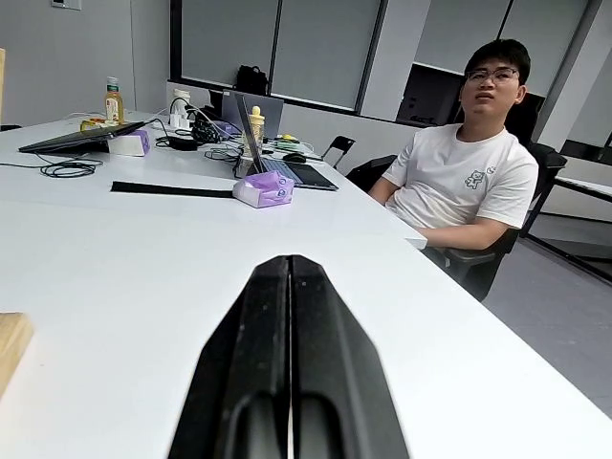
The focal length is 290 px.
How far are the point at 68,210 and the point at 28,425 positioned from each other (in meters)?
0.40

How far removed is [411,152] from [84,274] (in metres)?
1.13

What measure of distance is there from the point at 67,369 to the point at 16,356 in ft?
0.14

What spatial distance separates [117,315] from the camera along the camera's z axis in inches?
11.78

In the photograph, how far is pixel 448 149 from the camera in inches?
40.53

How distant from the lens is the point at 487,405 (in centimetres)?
27.3

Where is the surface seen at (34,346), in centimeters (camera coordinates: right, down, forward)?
(-22.7, 8.7, 25.0)

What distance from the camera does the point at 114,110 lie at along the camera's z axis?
1.12m

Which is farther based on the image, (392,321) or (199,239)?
(199,239)

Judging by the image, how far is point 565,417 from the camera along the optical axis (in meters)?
0.27

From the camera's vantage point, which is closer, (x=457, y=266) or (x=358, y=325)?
(x=358, y=325)

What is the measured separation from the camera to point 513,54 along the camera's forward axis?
2.808ft

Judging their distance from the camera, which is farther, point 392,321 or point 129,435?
point 392,321

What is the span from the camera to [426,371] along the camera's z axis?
299 millimetres

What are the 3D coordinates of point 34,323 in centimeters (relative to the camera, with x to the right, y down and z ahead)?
(-24.7, 7.3, 27.2)

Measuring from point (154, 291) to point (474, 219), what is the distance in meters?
0.99

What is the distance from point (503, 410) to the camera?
0.27 meters

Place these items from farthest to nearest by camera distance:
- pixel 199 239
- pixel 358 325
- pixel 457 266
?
1. pixel 457 266
2. pixel 199 239
3. pixel 358 325

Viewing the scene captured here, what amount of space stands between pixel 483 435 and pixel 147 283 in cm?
37.3

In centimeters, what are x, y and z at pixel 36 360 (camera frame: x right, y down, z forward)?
(-21.5, 9.4, 23.8)

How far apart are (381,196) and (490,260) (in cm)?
45.9

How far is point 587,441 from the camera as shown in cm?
25.2

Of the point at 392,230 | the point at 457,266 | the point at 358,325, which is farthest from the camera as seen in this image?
the point at 457,266
